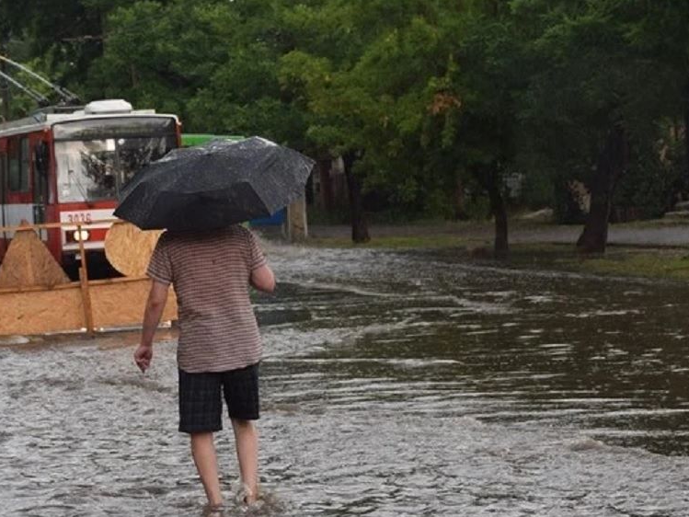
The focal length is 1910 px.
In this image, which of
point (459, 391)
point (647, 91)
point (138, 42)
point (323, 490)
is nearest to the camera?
point (323, 490)

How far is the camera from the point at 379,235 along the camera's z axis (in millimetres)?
58685

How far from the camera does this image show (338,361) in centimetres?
1938

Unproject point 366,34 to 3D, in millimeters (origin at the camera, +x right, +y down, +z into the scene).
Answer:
(518, -5260, 44864)

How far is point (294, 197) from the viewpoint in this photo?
10.8m

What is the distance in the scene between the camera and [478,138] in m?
41.6

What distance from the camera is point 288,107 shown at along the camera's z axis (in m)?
56.3

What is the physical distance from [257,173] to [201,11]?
50.3 metres

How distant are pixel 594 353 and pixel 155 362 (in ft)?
15.2

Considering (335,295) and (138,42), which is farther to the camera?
(138,42)

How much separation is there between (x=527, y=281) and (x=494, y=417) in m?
18.0

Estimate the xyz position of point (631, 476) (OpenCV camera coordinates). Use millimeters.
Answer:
(1634, 1239, 10917)

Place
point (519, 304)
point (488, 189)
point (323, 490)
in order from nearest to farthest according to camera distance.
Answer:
point (323, 490) < point (519, 304) < point (488, 189)

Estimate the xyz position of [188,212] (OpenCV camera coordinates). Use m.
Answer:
(-0.86, -0.25, 10.42)

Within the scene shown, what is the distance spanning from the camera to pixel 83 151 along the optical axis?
37.4 metres

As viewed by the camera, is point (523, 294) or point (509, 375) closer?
point (509, 375)

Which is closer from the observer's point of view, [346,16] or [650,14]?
[650,14]

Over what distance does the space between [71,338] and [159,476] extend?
1232cm

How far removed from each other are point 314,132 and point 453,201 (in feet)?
50.7

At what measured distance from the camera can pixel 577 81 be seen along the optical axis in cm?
3550

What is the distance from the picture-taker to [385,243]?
52746mm

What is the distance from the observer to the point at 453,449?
1242 centimetres

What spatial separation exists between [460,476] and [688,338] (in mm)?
9206
